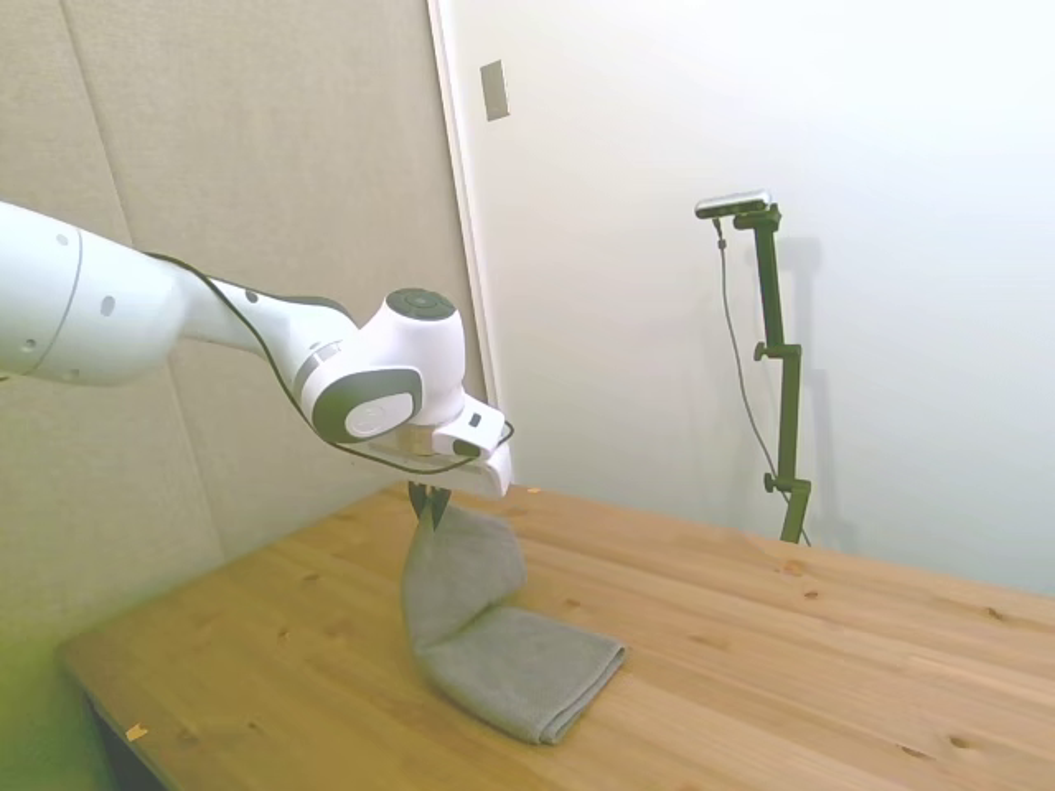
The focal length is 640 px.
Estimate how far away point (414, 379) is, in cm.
63.0
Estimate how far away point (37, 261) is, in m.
0.402
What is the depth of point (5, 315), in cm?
39.4
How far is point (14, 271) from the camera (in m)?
0.392
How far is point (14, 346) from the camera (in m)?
0.407
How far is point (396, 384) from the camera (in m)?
0.616
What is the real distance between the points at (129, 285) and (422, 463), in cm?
39.0
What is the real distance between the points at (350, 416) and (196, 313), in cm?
16.1
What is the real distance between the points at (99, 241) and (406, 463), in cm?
40.8
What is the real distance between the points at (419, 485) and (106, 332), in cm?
42.9
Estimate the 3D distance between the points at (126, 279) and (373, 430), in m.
0.252
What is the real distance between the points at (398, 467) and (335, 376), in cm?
21.3
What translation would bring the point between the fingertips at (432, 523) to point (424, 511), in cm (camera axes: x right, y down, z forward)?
-0.6, -2.1, -2.9
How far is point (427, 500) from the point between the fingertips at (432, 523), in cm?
5.4
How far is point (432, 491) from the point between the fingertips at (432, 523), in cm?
7.8
